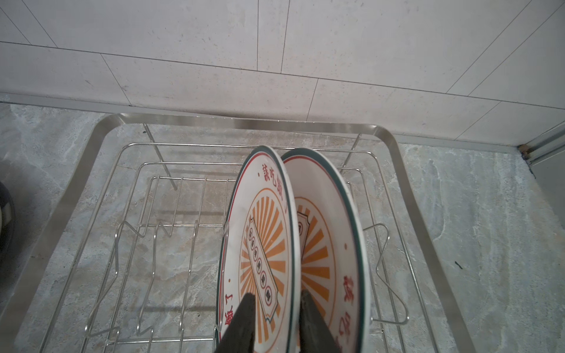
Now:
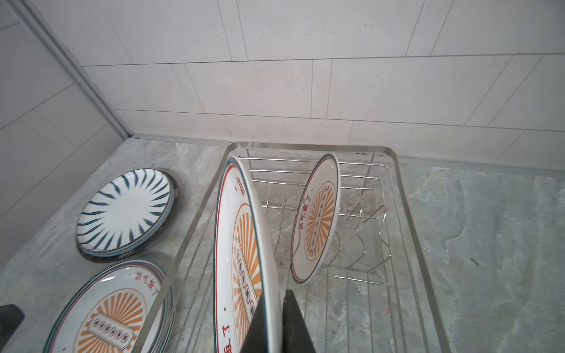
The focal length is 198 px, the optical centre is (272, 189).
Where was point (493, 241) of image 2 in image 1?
[471, 236]
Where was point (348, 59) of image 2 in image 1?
out of view
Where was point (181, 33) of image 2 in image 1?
out of view
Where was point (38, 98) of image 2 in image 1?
out of view
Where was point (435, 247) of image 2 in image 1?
[420, 252]
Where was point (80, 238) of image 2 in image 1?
out of view
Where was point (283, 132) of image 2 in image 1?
[215, 92]
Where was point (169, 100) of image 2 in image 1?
out of view
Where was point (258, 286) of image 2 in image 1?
moved
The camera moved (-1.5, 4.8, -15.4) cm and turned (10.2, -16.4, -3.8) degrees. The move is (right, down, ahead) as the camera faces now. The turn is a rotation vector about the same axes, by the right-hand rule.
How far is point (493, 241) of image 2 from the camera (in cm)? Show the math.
In image 1: (471, 236)
Lens distortion: small
With the camera's turn undone = (471, 236) rotated by (-10.2, 16.4, 3.8) degrees = (662, 336)
Parallax in x = 662 - 493 = 169 px
Pixels from centre = 662 - 272 = 390 px
Depth = (focal length × move right - pixels from centre × move ahead) / parallax = (198 × (-1.5) - 390 × (-15.4)) / 169 = (-297 - (-6006)) / 169 = 5709 / 169 = 33.8 cm
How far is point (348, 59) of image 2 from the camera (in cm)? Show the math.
In image 1: out of view, so can't triangulate
Depth by eye ≈ 37.3 cm
